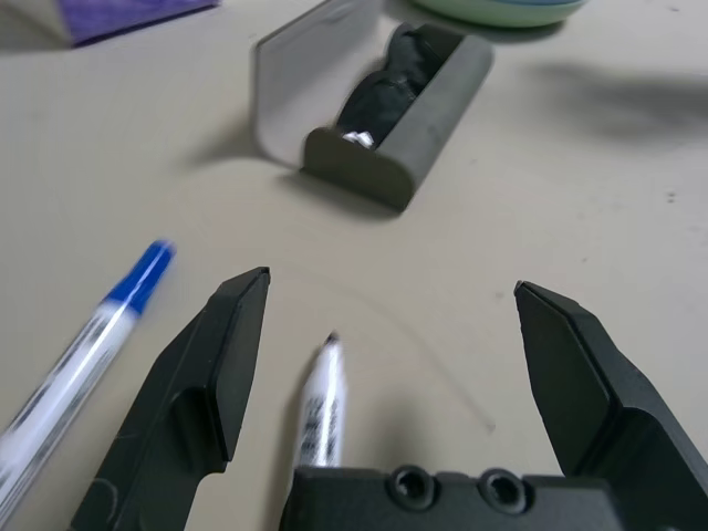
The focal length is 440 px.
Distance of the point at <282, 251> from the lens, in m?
0.193 metres.
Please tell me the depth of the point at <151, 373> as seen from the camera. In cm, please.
7.8 centimetres.
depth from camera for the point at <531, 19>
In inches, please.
14.2 inches.
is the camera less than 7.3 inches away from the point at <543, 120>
No.
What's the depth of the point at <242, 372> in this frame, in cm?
9.7 centimetres.
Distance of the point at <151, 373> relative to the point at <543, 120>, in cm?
28.8 centimetres.
